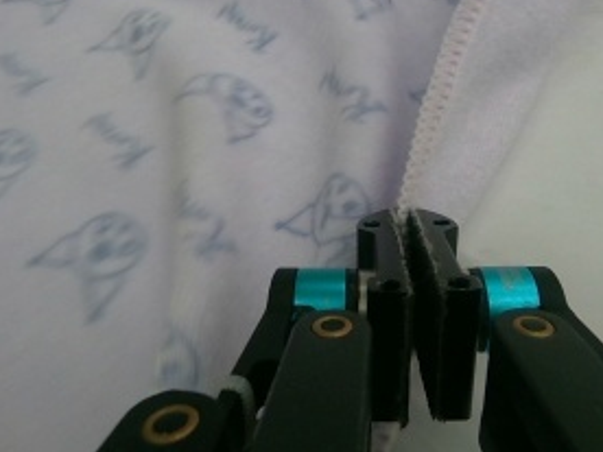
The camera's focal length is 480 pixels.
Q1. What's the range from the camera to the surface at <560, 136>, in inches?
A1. 4.9 in

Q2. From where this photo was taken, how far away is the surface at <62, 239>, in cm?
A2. 13.8 cm

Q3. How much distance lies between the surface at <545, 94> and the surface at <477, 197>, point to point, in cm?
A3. 4.3 cm

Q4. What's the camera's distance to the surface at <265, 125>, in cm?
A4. 14.5 cm

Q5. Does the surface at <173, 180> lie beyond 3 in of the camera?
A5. Yes

